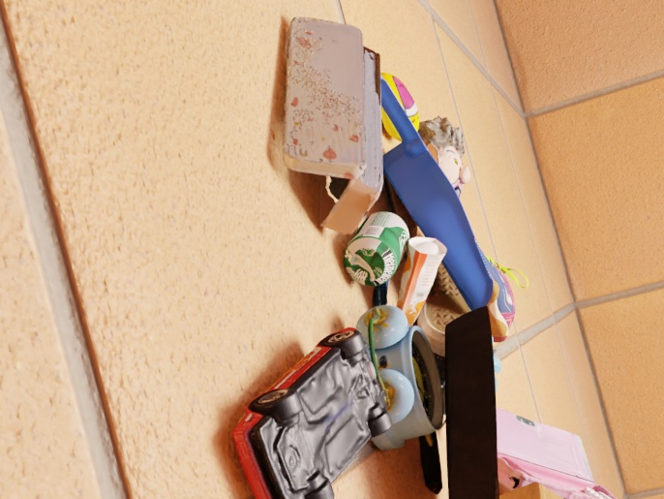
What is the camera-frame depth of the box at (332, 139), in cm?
85.2
